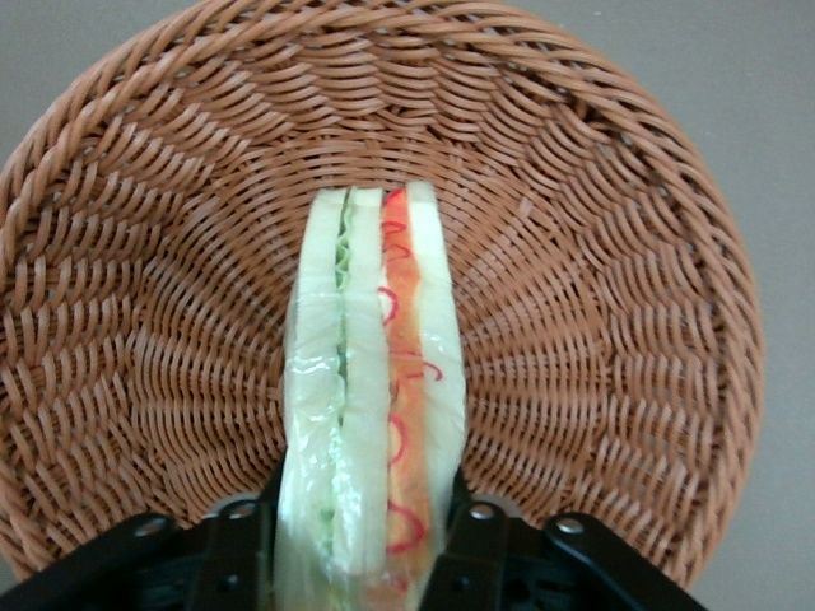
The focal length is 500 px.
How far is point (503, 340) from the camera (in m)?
0.219
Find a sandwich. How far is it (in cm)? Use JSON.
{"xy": [369, 407], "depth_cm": 13.3}
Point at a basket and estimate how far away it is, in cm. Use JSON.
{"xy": [611, 318], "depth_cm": 21.6}
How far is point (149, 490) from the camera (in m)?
0.224
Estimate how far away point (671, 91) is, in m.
0.216
